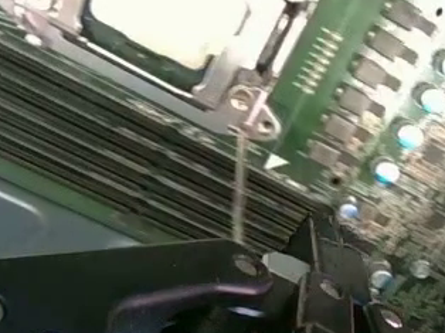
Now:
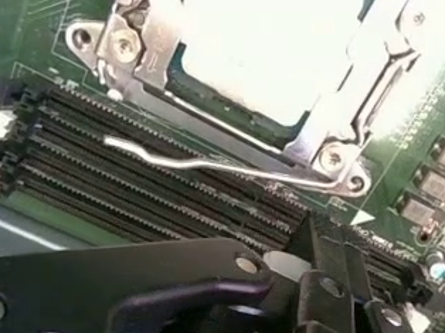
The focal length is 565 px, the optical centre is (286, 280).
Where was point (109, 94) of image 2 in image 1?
[29, 40]
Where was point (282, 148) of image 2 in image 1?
[192, 91]
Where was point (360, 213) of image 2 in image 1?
[273, 157]
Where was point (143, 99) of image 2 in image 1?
[63, 46]
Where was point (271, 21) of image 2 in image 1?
out of view
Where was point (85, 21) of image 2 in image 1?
out of view
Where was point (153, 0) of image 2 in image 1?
out of view
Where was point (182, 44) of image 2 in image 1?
out of view
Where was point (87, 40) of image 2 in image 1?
out of view
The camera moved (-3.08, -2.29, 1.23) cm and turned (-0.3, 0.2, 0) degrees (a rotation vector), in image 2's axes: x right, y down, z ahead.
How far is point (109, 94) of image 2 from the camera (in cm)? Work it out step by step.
In image 1: (29, 40)
Lens distortion: small
Corrected for the turn = (29, 40) rotated by (0.3, -0.2, 0) degrees = (26, 36)
Shift in x = 26 - 109 = -83 px
Pixels from centre = 26 - 286 = -260 px
Depth = (focal length * move right - pixels from centre * move ahead) / shift = (565 * (-3.08) - (-260) * 1.23) / (-83) = (-1740.2 - (-319.8)) / (-83) = -1420.4 / (-83) = 17.1 cm
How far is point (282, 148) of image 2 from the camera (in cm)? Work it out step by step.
In image 1: (192, 91)
Lens distortion: small
Corrected for the turn = (192, 91) rotated by (0.3, -0.2, 0) degrees = (190, 88)
Shift in x = 190 - 282 = -92 px
Pixels from centre = 190 - 286 = -96 px
Depth = (focal length * move right - pixels from centre * move ahead) / shift = (565 * (-3.08) - (-96) * 1.23) / (-92) = (-1740.2 - (-118.08)) / (-92) = -1622.12 / (-92) = 17.6 cm
